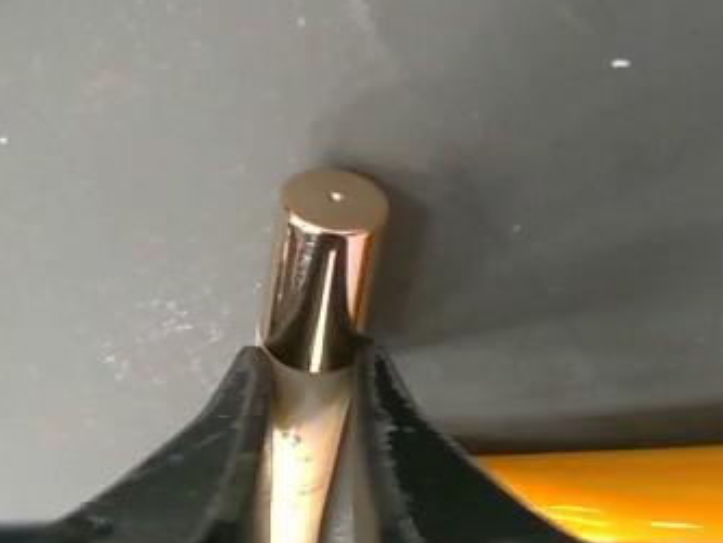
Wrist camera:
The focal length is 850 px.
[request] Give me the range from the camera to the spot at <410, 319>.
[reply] 14.9cm
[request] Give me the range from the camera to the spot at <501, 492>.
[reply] 8.7cm
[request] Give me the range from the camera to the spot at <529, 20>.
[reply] 11.3cm
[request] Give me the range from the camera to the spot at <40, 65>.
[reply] 14.4cm
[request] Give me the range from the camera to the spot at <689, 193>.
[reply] 12.0cm
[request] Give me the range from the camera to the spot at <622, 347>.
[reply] 13.8cm
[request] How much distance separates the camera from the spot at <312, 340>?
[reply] 13.5cm
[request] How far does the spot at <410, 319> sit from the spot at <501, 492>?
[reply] 6.4cm
